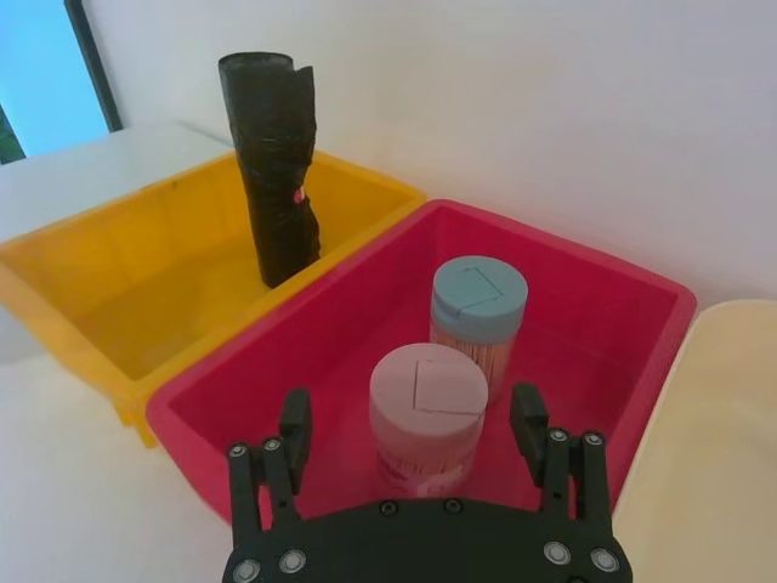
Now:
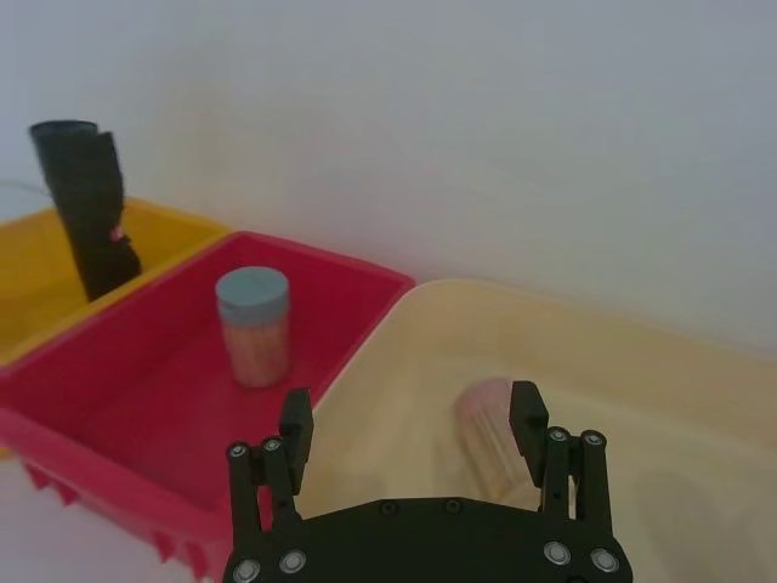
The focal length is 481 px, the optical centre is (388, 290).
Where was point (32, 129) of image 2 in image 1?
[220, 62]
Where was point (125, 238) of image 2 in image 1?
[307, 200]
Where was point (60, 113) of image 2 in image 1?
[235, 47]
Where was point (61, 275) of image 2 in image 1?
[231, 232]
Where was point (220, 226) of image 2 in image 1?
[413, 190]
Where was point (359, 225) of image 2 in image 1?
[596, 201]
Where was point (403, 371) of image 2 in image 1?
[664, 418]
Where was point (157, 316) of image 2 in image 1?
[345, 305]
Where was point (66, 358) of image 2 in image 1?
[249, 359]
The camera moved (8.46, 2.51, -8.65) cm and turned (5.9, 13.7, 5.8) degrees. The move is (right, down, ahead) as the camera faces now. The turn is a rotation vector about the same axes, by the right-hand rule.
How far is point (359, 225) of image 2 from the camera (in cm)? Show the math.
In image 1: (596, 201)
Lens distortion: small
Corrected for the turn = (596, 201) rotated by (-5.9, -13.7, -5.8) degrees = (462, 242)
Shift in x = 462 − 359 = 103 px
Pixels from centre = 462 − 388 = 74 px
Depth = (focal length × move right − pixels from centre × move ahead) ÷ shift = (481 × 8.46 − 74 × (-8.65)) ÷ 103 = (4069.26 − (-640.1)) ÷ 103 = 4709.36 ÷ 103 = 45.7 cm
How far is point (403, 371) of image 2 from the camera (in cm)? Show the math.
In image 1: (664, 418)
Lens distortion: small
Corrected for the turn = (664, 418) rotated by (-5.9, -13.7, -5.8) degrees = (545, 435)
Shift in x = 545 − 403 = 142 px
Pixels from centre = 545 − 388 = 157 px
Depth = (focal length × move right − pixels from centre × move ahead) ÷ shift = (481 × 8.46 − 157 × (-8.65)) ÷ 142 = (4069.26 − (-1358.05)) ÷ 142 = 5427.31 ÷ 142 = 38.2 cm
